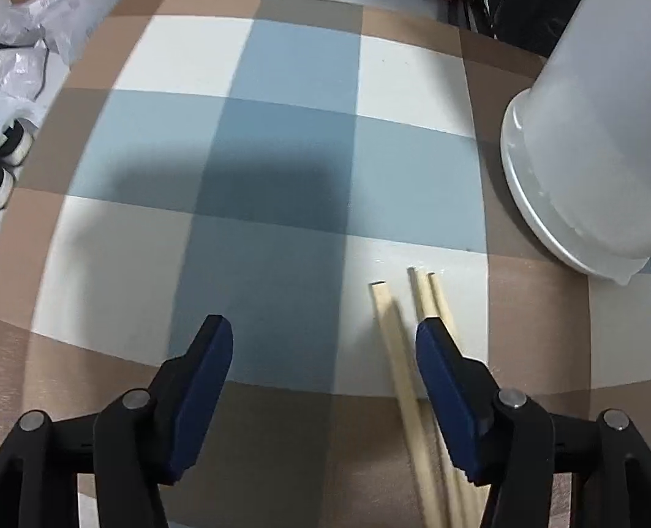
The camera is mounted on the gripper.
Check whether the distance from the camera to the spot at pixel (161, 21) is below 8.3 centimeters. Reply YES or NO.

NO

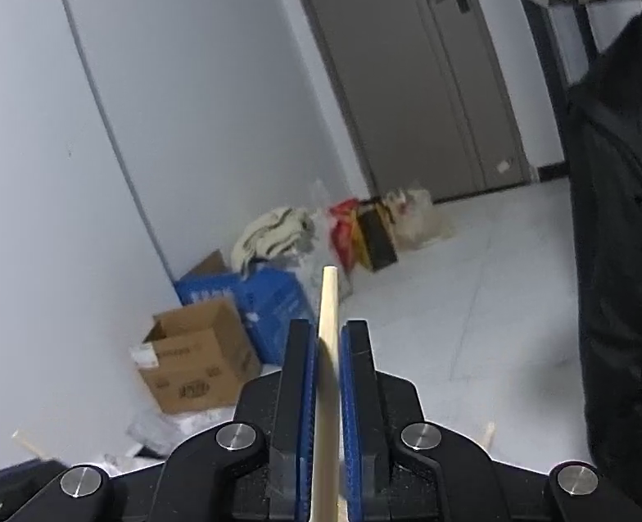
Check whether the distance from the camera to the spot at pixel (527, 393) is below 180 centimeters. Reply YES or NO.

YES

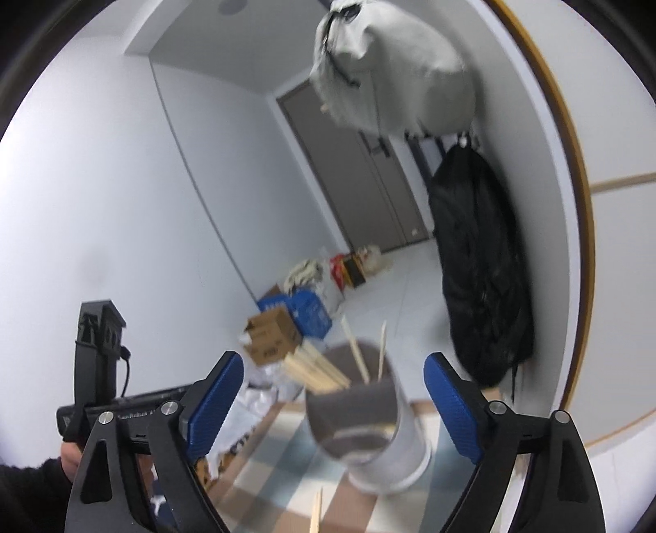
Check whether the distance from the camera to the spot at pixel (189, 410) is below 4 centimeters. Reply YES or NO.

NO

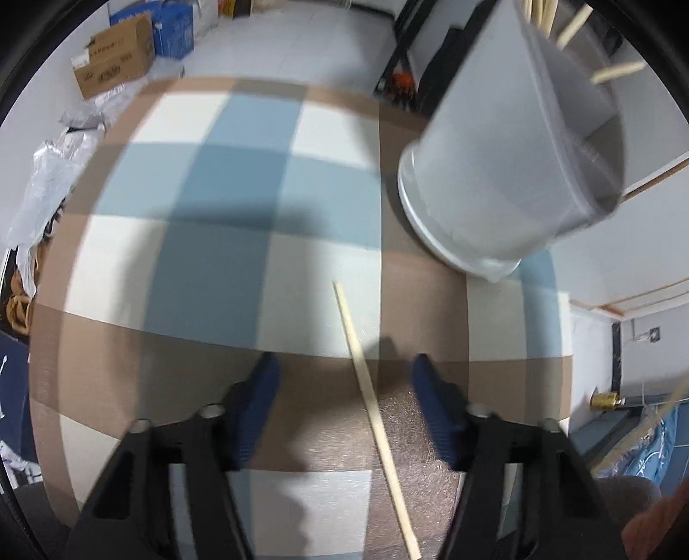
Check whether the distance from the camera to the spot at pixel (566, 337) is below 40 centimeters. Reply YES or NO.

YES

